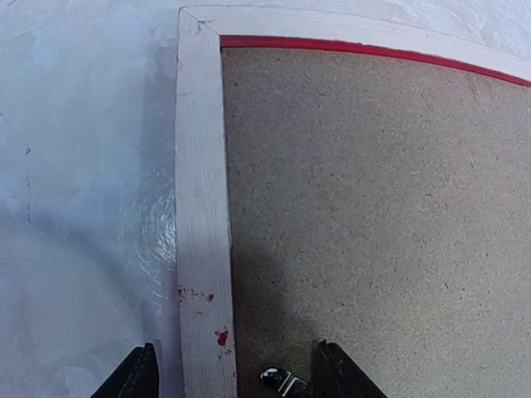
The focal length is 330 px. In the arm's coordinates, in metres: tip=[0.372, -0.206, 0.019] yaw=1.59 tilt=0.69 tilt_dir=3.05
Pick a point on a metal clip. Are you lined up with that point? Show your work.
Metal clip: pixel (284, 382)
Going straight down, the gripper lands at: (234, 361)
Offset right in the image ≈ 0.017 m
Offset up in the image ≈ -0.009 m
Image right, in the arm's axes = (cos(yaw), sin(yaw)) = (cos(1.59), sin(1.59)) = (-0.019, 1.000)
Image up, in the arm's axes = (-sin(yaw), cos(yaw)) = (-1.000, -0.019)
Move = offset right × image right + offset up × image up = 0.017 × (-0.019, 1.000) + (-0.009) × (-1.000, -0.019) = (0.009, 0.017) m
New position = tip + move = (0.372, -0.206) + (0.009, 0.017) = (0.381, -0.189) m
Length of the move = √(0.009² + 0.017²) = 0.019 m
Lined up (within 0.02 m)? 0.019 < 0.02, so yes
